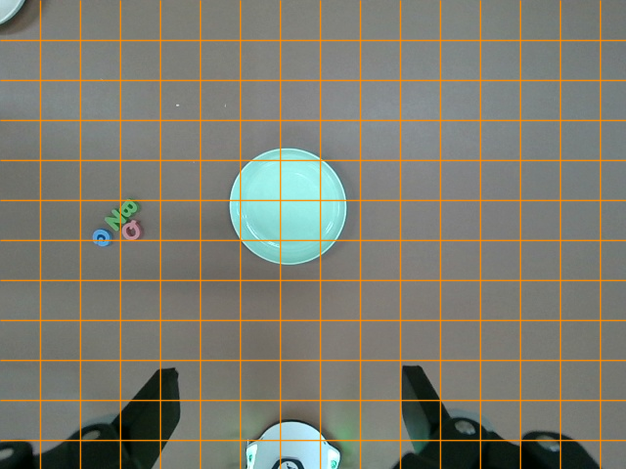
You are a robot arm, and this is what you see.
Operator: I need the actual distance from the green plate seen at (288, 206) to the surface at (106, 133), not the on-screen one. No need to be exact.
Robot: About 34cm.
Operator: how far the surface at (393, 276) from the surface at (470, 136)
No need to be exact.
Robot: About 27cm.
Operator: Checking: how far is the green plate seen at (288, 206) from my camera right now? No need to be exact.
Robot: About 66cm.
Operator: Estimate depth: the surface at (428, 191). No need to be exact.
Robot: About 65cm.
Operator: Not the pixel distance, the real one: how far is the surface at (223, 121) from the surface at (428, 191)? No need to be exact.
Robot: About 37cm.
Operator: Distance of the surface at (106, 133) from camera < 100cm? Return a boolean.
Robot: True
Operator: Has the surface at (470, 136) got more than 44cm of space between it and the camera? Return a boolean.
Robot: True
